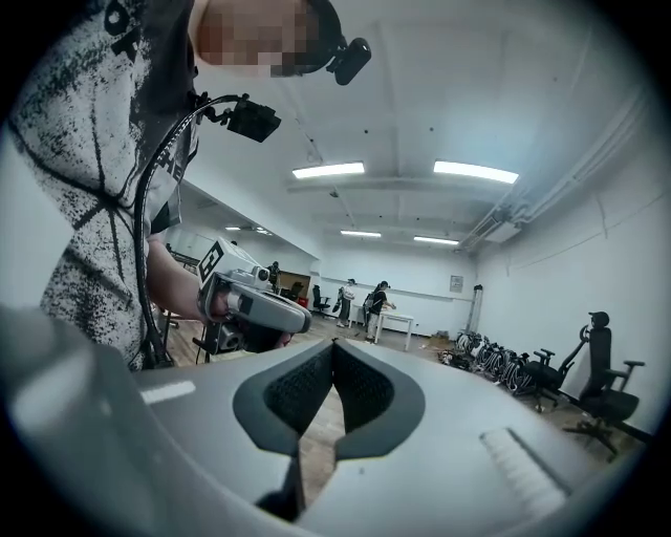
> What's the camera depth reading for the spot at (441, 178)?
2.49 meters, roughly.
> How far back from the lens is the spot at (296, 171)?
2.92 meters.
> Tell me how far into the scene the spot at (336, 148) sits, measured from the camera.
Approximately 2.45 meters.
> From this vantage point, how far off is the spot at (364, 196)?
The depth is 3.40 meters.
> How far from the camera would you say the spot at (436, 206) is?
It's 3.13 meters away.
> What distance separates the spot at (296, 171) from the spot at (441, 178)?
Around 2.89 meters, point to point.
